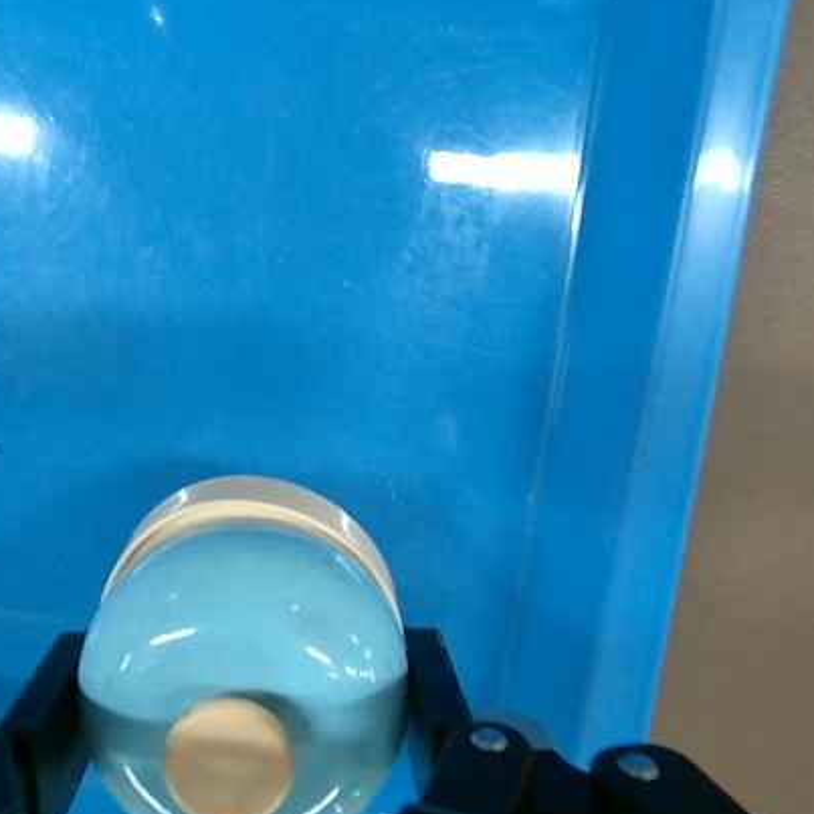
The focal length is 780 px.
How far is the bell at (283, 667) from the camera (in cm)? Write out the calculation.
Actual size ≈ 5.4 cm
Edges: (79, 667), (407, 667)
Size in pixels = 407 - 79 = 328 px
Distance from the camera = focal length * actual size / size in pixels = 780 * 5.4 / 328 = 12.8 cm
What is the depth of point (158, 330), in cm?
18.6
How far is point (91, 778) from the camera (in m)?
0.201
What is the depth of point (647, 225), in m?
0.158
